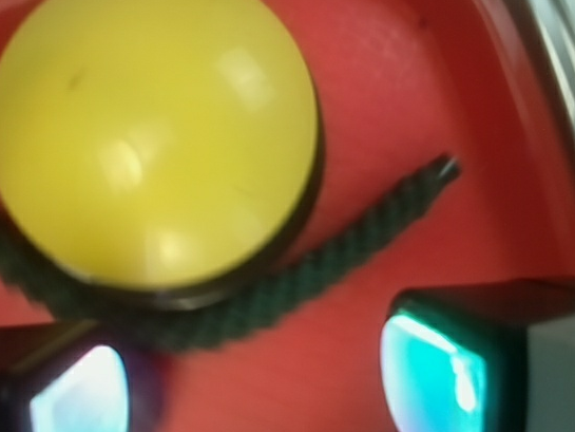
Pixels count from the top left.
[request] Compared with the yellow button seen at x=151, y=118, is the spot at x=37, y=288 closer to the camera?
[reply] No
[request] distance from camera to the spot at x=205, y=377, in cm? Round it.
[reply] 10 cm
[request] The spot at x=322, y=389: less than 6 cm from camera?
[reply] No
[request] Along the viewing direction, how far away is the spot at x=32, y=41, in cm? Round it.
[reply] 6 cm
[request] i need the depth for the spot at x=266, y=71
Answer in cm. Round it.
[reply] 7 cm
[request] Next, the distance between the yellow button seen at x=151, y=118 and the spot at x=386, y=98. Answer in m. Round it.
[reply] 0.08 m
